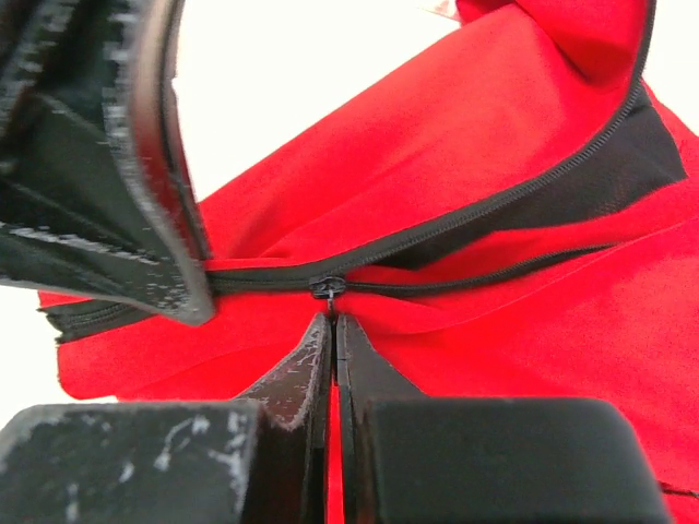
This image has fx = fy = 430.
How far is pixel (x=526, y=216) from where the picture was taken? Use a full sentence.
Judging by eye, pixel (x=526, y=216) is 208mm from the camera.

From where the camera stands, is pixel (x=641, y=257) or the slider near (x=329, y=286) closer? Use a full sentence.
Between pixel (x=641, y=257) and the slider near (x=329, y=286), the one closer to the camera is the slider near (x=329, y=286).

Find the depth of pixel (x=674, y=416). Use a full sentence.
The depth at pixel (x=674, y=416) is 184mm.

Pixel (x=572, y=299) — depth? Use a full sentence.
The z-distance from the camera to pixel (x=572, y=299) is 196mm.

